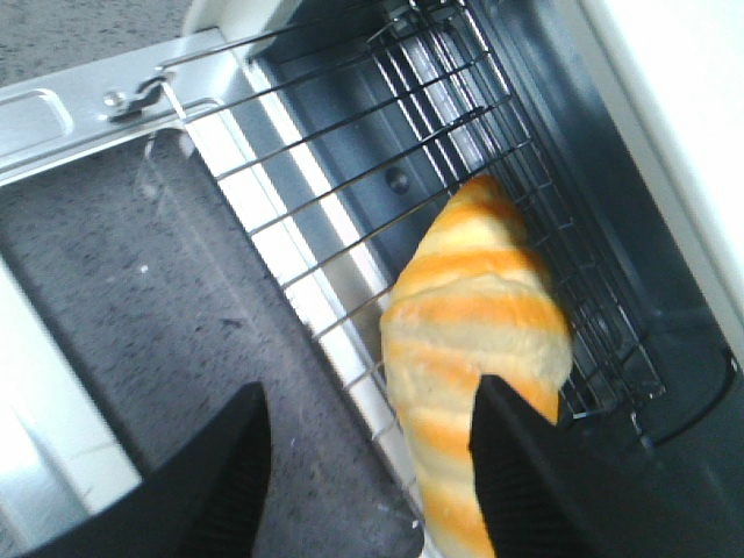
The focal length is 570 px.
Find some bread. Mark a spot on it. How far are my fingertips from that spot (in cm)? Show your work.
Where the fingertips would meet: at (379, 421), depth ≈ 11.7 cm
Bread: at (471, 313), depth ≈ 20.1 cm
Ahead = object depth - fingertip depth = 20.1 - 11.7 = 8.4 cm
Right of the fingertips ≈ 3.3 cm
Down from the fingertips ≈ -1.5 cm
Total distance = √(ahead² + right² + down²) = √(8.4² + 3.3² + (-1.5)²) = 9.1 cm
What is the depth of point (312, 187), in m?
0.27
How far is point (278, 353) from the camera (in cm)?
28.8
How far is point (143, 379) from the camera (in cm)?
24.9
